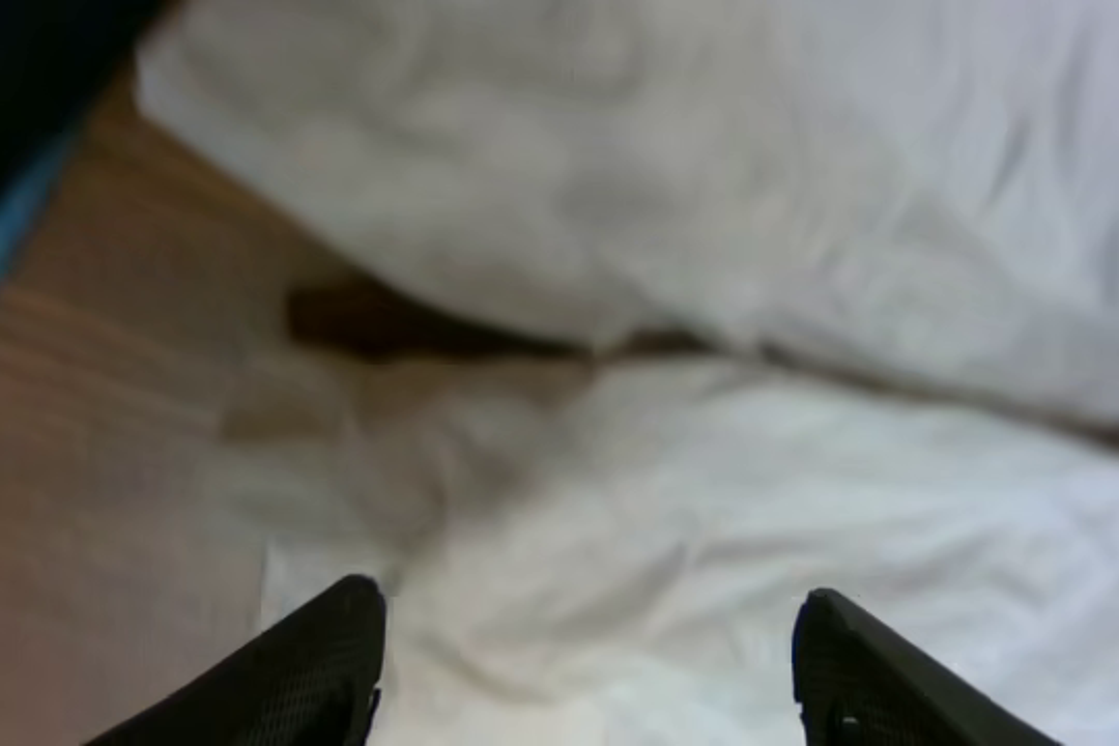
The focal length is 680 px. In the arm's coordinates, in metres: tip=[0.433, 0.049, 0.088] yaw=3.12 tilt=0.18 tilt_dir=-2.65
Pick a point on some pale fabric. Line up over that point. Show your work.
Pale fabric: pixel (759, 477)
Going straight down, the gripper lands at: (536, 373)
Offset right in the image ≈ 0.068 m
Offset up in the image ≈ -0.039 m
Image right, in the arm's axes = (cos(yaw), sin(yaw)) = (cos(3.12), sin(3.12)) = (-1.000, 0.022)
Image up, in the arm's axes = (-sin(yaw), cos(yaw)) = (-0.022, -1.000)
Move = offset right × image right + offset up × image up = 0.068 × (-1.000, 0.022) + (-0.039) × (-0.022, -1.000) = (-0.067, 0.040) m
New position = tip + move = (0.433, 0.049) + (-0.067, 0.040) = (0.366, 0.089) m
Distance to move = √((-0.067)² + 0.040²) = 0.078 m
Lined up already (within 0.02 m)? 0.078 ≥ 0.02, so no
